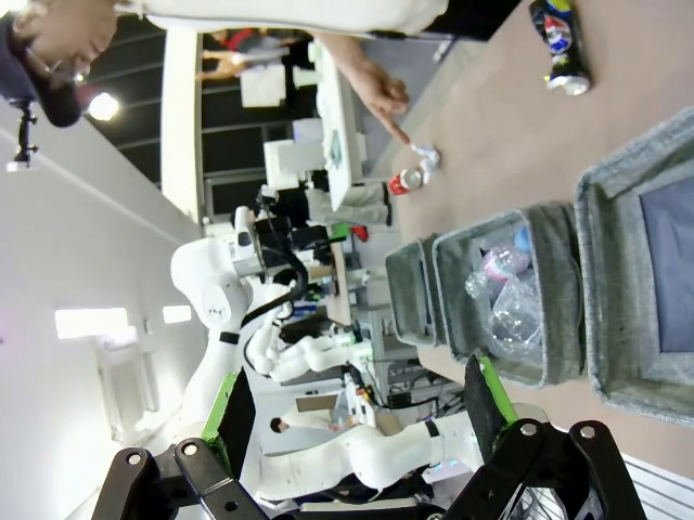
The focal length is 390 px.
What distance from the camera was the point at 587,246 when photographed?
331 mm

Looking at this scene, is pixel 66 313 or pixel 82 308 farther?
pixel 82 308

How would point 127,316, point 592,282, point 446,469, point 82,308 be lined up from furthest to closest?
point 127,316, point 446,469, point 82,308, point 592,282

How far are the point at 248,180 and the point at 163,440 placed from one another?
388.6cm

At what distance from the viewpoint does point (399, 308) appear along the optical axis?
1.01 meters

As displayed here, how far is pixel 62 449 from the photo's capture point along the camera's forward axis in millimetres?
1700

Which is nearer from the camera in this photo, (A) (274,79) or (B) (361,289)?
(B) (361,289)

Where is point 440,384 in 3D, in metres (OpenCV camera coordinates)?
(0.654, 0.780, 2.605)

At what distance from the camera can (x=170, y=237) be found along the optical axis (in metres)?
4.43

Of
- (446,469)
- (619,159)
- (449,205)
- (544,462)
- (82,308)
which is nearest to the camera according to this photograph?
(544,462)

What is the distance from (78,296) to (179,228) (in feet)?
8.76

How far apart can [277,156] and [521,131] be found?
4761 mm

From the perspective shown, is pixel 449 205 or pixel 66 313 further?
pixel 66 313

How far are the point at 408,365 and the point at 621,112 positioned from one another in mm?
2488

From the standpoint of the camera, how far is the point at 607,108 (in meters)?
0.34

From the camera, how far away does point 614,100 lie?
32.4 cm

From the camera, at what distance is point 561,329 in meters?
0.41

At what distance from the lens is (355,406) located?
263.4cm

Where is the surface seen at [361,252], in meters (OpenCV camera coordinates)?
(0.224, -0.237, 5.459)

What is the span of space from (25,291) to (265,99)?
15.150 feet

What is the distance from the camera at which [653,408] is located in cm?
23.5

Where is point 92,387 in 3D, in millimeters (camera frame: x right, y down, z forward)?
(-1713, 795, 2243)

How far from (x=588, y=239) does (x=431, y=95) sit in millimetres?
2692
